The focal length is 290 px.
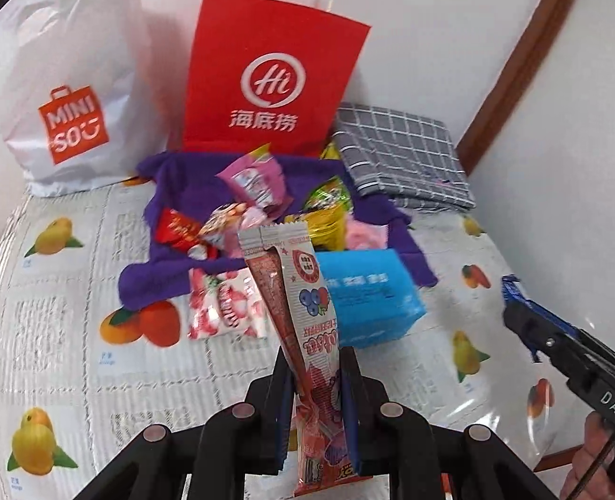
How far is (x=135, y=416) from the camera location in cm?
18.0

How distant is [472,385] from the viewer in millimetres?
290

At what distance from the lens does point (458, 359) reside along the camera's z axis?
0.31 meters

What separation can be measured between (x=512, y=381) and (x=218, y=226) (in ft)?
1.44

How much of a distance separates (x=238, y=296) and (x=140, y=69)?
300 mm

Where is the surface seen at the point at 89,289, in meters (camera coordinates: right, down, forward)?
(-0.229, 0.034, 0.239)

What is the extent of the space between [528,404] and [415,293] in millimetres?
276

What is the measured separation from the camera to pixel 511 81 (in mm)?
505

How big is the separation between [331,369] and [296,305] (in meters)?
0.03

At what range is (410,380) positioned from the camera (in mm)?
276

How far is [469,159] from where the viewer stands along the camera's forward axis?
0.69 meters

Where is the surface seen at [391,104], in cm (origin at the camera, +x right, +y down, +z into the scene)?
(18.0, -32.2, 56.2)

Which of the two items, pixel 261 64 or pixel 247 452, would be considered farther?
pixel 261 64

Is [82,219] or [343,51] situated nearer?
[82,219]

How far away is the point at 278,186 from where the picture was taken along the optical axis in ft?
1.15

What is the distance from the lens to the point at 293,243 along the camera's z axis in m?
0.10

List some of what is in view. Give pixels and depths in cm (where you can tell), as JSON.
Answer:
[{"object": "light blue box", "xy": [372, 298], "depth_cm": 26.3}, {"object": "fruit-print cover", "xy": [60, 331]}, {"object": "white Miniso plastic bag", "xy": [79, 94]}, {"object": "red paper bag", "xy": [268, 75], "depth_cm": 33.7}]
